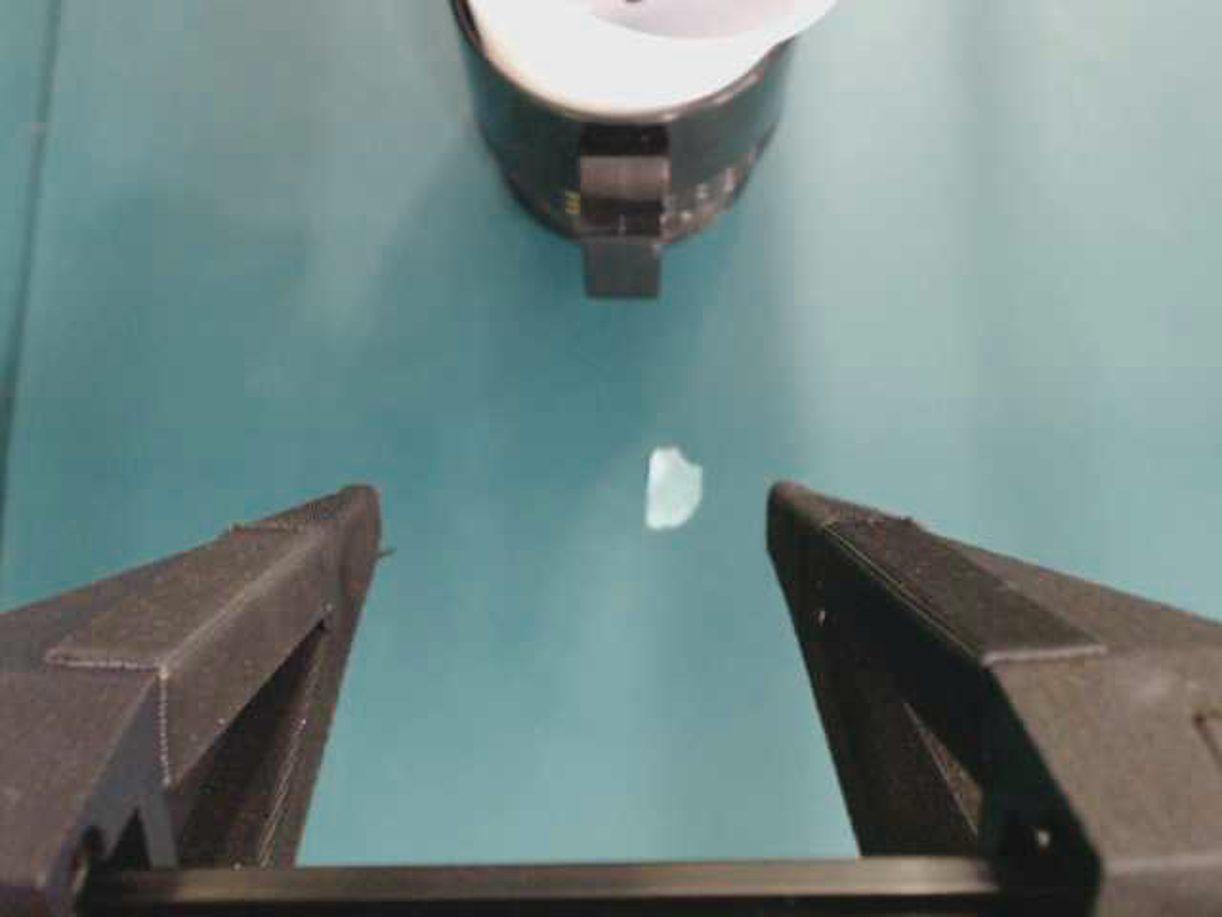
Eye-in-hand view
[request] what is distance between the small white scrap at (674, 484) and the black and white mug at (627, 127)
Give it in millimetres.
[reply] 84
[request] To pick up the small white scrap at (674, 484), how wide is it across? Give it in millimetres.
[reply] 12
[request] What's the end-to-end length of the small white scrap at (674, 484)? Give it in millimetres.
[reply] 18
